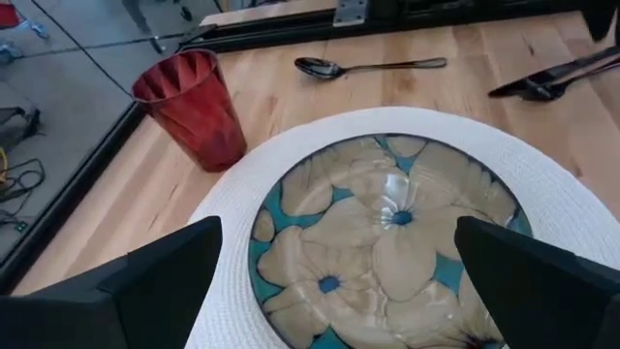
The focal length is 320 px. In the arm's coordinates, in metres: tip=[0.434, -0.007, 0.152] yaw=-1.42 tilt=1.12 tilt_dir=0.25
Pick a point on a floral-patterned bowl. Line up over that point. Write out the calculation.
Floral-patterned bowl: pixel (387, 223)
Spot straight below the gripper: below the image
Gap right in the image ≈ 0.027 m
Gap up in the image ≈ 0.100 m
Image right, in the arm's axes = (cos(yaw), sin(yaw)) = (cos(-1.42), sin(-1.42)) = (0.150, -0.989)
Image up, in the arm's axes = (-sin(yaw), cos(yaw)) = (0.989, 0.150)
Move = gap right × image right + gap up × image up = 0.027 × (0.150, -0.989) + 0.100 × (0.989, 0.150) = (0.103, -0.012) m
Target = tip + move = (0.434, -0.007) + (0.103, -0.012) = (0.537, -0.019) m
Distance to move = √(0.103² + (-0.012)²) = 0.104 m
Lined up to begin with (within 0.02 m)? 0.104 ≥ 0.02, so no
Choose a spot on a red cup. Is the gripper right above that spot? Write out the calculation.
Red cup: pixel (194, 107)
Spot straight below the gripper: below the image
Gap right in the image ≈ -0.140 m
Gap up in the image ≈ 0.201 m
Image right, in the arm's axes = (cos(yaw), sin(yaw)) = (cos(-1.42), sin(-1.42)) = (0.150, -0.989)
Image up, in the arm's axes = (-sin(yaw), cos(yaw)) = (0.989, 0.150)
Move = gap right × image right + gap up × image up = -0.140 × (0.150, -0.989) + 0.201 × (0.989, 0.150) = (0.178, 0.169) m
Target = tip + move = (0.434, -0.007) + (0.178, 0.169) = (0.612, 0.162) m
Distance to move = √(0.178² + 0.169²) = 0.245 m
Lined up (within 0.02 m)? 0.245 ≥ 0.02, so no
